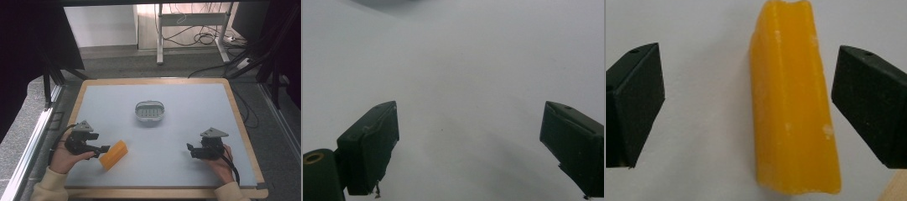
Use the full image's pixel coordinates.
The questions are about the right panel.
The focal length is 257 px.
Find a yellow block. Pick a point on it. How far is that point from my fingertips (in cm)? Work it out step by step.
Where the fingertips would meet: pixel (742, 56), depth ≈ 10.8 cm
Yellow block: pixel (791, 103), depth ≈ 13.3 cm
Ahead = object depth - fingertip depth = 13.3 - 10.8 = 2.5 cm
Right of the fingertips ≈ 2.7 cm
Down from the fingertips ≈ 2.3 cm
Straight-line distance = √(ahead² + right² + down²) = √(2.5² + 2.7² + 2.3²) = 4.3 cm
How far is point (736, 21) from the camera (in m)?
0.220
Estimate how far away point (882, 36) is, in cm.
23.4
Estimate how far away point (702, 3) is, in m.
0.223
